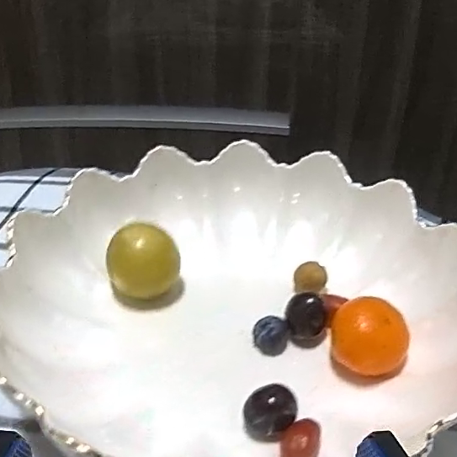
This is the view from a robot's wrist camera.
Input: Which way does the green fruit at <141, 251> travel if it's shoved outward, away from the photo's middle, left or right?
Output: left
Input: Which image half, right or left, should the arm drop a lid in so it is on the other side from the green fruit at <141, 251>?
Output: right
